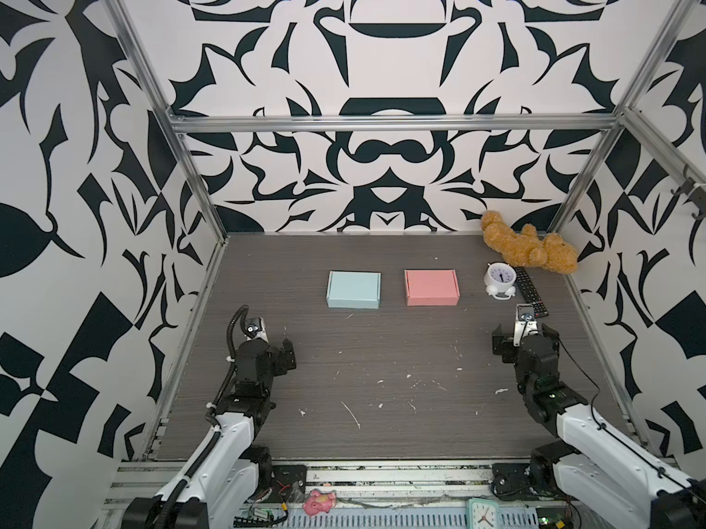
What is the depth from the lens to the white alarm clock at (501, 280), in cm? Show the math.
Real size: about 12.6 cm
Edge pixels: (501, 261), (501, 300)
Size in pixels = 300 - 261 = 39 px
Focal length: about 350 px
Distance from the camera = focal length * real size / size in pixels = 350 * 12.6 / 39 = 113.1 cm
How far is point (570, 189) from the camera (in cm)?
115.1
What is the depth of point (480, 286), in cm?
110.2
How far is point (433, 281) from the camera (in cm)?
105.3
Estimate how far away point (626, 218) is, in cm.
93.9
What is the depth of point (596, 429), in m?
0.55
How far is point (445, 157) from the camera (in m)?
1.07
